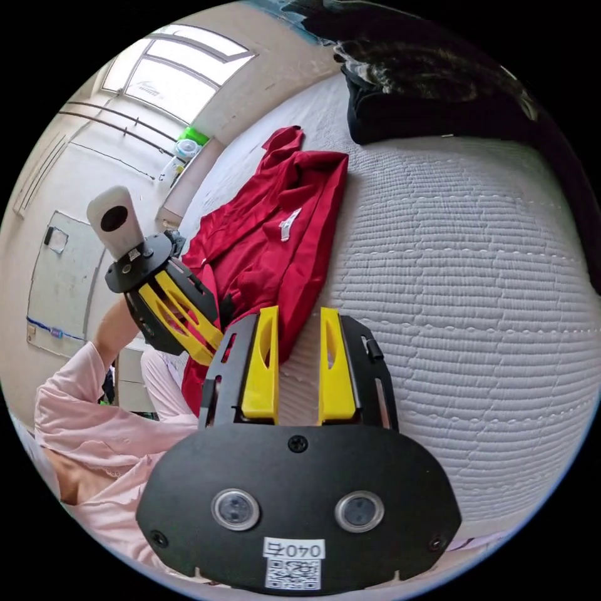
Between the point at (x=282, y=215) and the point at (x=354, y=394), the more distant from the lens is the point at (x=282, y=215).
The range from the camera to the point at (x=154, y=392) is fifty centimetres.
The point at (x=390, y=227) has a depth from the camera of sixteen centimetres.
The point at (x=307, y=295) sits seventeen centimetres from the camera.
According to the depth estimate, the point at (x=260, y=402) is six centimetres from the camera.
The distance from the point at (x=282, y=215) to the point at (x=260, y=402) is twenty-seven centimetres.
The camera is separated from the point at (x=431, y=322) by twelve centimetres.
